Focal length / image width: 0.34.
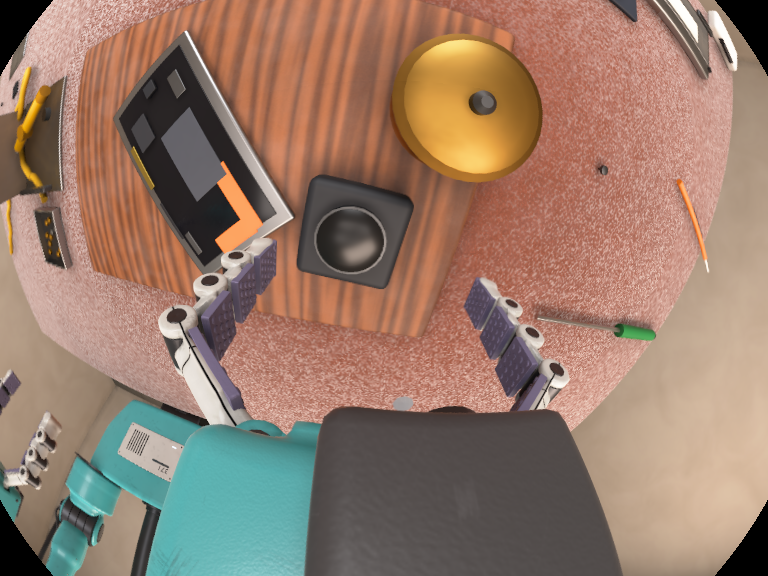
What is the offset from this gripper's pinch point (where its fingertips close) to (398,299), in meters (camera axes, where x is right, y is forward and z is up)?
(0.020, 0.139, -0.020)

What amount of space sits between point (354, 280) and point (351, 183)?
0.285 feet

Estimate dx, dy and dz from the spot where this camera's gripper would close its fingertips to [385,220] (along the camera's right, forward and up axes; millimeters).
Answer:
(5, 62, 48)

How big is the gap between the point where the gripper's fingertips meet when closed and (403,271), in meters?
0.124

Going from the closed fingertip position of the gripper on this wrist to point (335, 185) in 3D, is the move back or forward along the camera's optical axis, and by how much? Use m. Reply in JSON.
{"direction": "forward", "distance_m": 0.047}

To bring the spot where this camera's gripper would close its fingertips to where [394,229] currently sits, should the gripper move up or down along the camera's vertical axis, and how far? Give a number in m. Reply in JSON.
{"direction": "up", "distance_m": 0.041}

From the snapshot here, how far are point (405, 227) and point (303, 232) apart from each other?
0.285 feet

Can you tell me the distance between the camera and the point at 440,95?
128 millimetres

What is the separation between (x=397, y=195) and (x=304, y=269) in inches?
4.14

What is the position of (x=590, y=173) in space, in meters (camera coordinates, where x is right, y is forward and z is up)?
(0.243, 0.224, 0.135)

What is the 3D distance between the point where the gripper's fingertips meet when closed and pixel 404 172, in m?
0.120

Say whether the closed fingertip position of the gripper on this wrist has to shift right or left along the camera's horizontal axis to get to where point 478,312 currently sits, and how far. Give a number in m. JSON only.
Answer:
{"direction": "right", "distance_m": 0.058}

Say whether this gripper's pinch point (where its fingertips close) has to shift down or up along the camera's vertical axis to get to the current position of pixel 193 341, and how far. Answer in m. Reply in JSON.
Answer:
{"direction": "down", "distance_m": 0.024}

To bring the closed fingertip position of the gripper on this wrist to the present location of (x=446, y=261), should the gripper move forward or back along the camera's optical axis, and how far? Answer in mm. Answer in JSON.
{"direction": "forward", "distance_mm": 116}

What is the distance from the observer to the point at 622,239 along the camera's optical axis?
26.7 centimetres

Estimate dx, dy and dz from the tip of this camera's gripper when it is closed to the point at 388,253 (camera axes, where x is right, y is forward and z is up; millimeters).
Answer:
(8, 78, 22)

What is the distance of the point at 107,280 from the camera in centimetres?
27.2

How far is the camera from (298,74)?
16.6cm

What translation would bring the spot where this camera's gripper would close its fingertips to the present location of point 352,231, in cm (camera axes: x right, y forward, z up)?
(-2.0, 5.2, 3.6)

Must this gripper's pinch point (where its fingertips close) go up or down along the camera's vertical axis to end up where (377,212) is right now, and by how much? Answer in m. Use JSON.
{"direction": "up", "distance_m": 0.054}
